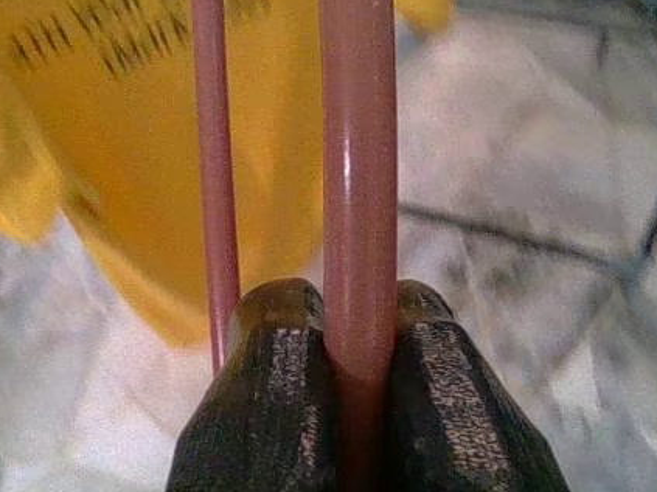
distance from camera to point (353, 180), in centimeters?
6.7 cm
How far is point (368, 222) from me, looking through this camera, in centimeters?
6.9 cm
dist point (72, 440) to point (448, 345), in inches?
34.3 in
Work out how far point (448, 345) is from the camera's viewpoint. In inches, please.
2.8 in
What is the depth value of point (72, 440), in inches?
32.4 in
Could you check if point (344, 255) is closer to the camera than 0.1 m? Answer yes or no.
Yes
